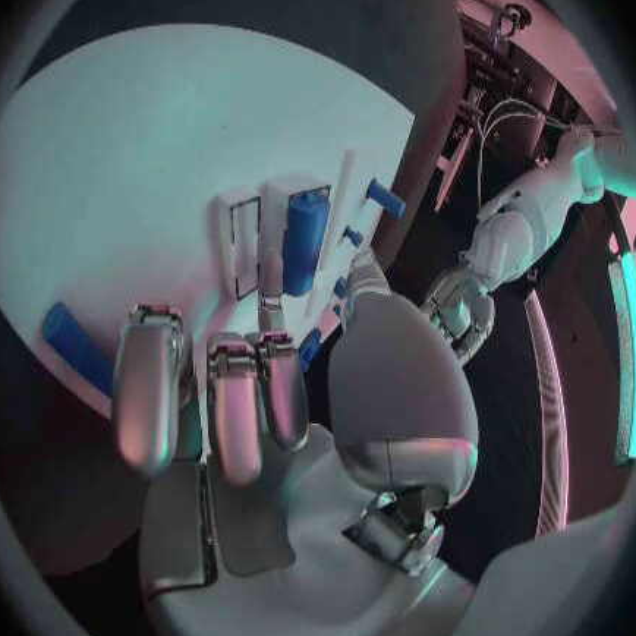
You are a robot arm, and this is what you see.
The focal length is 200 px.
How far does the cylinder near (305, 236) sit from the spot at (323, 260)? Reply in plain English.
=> That's roughly 9.5 cm.
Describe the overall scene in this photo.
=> A robot hand with metallic fingers reaches toward a pale surface holding several blue pieces and white parts. Another white robotic arm and hand are visible on the right. The surroundings are dark, with pink and teal lighting.
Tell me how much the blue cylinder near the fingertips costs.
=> Can't tell from the photo.
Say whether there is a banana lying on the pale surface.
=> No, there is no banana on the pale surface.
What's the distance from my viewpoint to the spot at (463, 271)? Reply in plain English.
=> 26.2 cm, roughly.
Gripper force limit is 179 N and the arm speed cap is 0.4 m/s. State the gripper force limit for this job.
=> 179 N
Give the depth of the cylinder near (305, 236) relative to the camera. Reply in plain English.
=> The depth is 11.2 cm.
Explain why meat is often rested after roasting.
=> Resting helps the meat hold on to more of its juices when it is cut.
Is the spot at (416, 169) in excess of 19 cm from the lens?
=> yes
